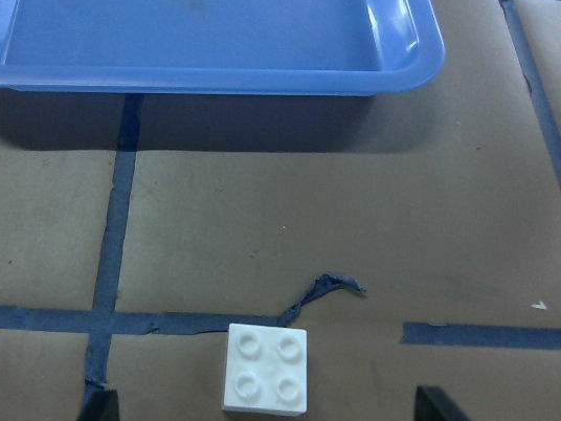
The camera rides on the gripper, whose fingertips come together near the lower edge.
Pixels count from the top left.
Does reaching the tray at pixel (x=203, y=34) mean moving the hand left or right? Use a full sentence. Horizontally, the tray at pixel (x=203, y=34) is offset from the gripper to the left.
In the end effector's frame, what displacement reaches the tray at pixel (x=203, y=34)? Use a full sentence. In the end effector's own frame, reaching the tray at pixel (x=203, y=34) takes a move of 2.8 centimetres to the left, 16.2 centimetres up and 15.0 centimetres forward.
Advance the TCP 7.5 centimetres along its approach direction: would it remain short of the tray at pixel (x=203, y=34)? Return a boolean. true
